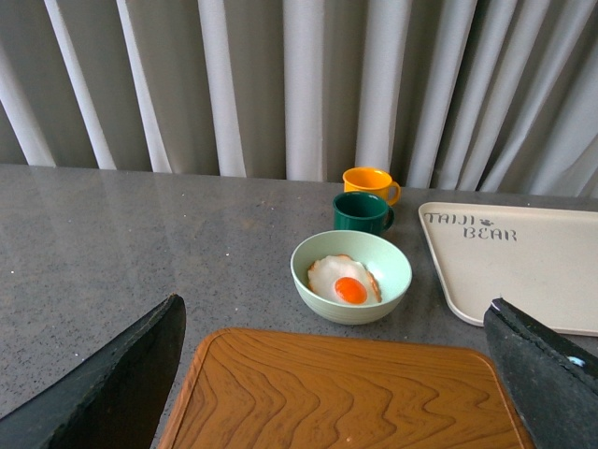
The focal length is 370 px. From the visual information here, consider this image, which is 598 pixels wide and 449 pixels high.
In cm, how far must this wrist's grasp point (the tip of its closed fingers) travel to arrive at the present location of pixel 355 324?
29.3

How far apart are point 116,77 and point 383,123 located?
47.7 cm

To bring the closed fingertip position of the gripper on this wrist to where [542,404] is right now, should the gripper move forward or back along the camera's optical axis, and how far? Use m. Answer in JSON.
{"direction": "back", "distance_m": 0.023}

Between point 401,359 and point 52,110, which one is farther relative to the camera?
point 52,110

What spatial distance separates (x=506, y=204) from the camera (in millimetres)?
653

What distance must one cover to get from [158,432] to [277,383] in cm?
10.3

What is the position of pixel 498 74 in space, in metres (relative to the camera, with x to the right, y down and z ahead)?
(0.307, -0.238, 0.566)

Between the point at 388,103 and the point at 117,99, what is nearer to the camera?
the point at 388,103

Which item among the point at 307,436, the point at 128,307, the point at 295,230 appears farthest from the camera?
the point at 295,230

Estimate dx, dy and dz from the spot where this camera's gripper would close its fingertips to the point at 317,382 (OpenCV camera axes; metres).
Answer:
(0.008, 0.115, 0.231)

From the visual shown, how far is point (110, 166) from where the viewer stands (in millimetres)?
734

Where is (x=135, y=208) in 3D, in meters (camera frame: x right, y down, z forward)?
(-0.273, -0.037, 0.621)

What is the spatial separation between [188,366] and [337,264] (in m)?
0.201

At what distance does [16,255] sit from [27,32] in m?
0.396

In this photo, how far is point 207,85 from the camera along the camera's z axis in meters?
0.658

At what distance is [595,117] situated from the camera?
0.581m

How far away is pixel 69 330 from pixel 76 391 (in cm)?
39.6

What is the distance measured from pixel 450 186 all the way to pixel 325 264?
1.235 feet

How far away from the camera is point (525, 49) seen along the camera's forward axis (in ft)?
1.758

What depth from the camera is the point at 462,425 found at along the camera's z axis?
0.992 feet

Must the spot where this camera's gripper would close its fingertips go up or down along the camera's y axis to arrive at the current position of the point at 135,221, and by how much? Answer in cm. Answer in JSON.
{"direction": "up", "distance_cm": 3.5}

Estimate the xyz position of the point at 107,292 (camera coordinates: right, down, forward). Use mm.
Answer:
(-229, 75, 447)

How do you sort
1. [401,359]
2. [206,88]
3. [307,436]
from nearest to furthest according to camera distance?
[307,436] < [401,359] < [206,88]

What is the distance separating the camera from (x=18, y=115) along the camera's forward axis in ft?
2.233

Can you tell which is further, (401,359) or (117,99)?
(117,99)

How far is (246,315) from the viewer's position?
41.5cm

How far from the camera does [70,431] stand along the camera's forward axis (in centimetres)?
5.8
